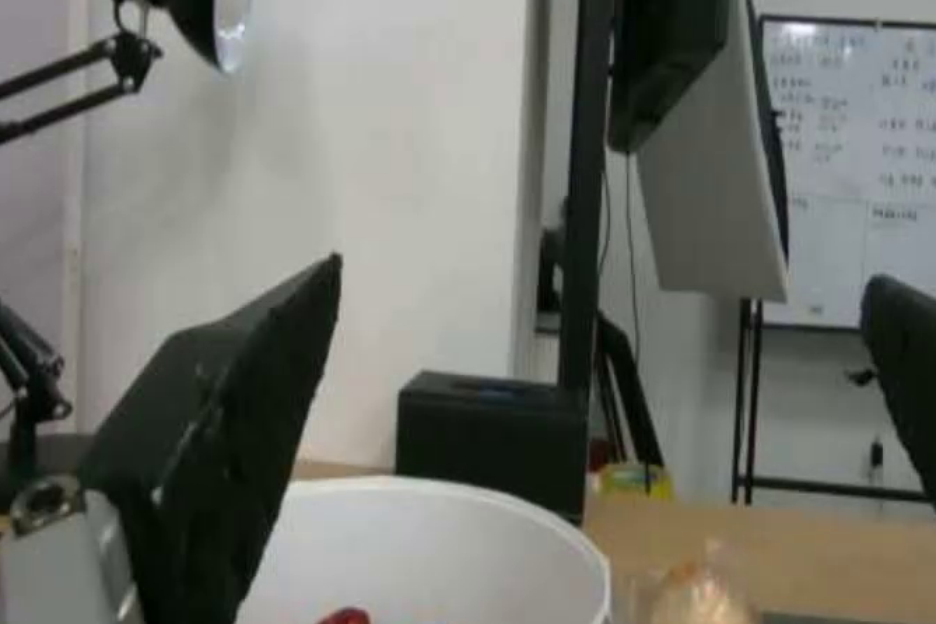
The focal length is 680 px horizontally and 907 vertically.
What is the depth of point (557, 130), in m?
2.874
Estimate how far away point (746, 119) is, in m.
1.746
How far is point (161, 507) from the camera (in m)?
0.076
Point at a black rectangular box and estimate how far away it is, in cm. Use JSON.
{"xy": [502, 434], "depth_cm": 70.7}
